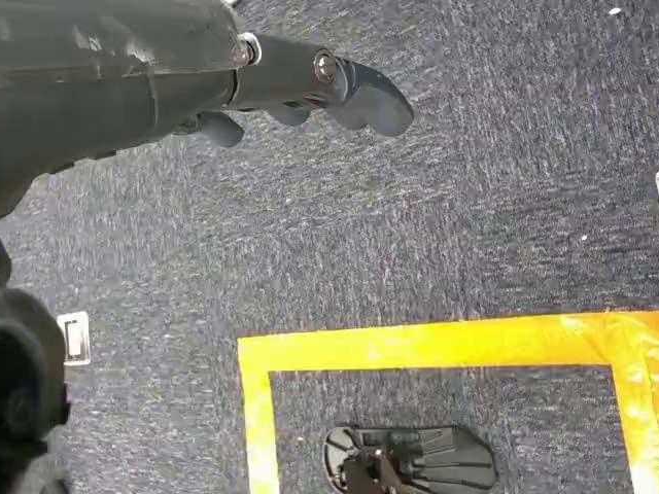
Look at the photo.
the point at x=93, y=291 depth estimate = 0.945 meters.
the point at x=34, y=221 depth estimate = 1.069 meters.
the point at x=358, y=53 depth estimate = 0.663 meters.
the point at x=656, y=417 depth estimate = 0.480 meters.
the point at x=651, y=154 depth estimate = 0.497 meters.
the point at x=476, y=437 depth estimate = 0.557 meters.
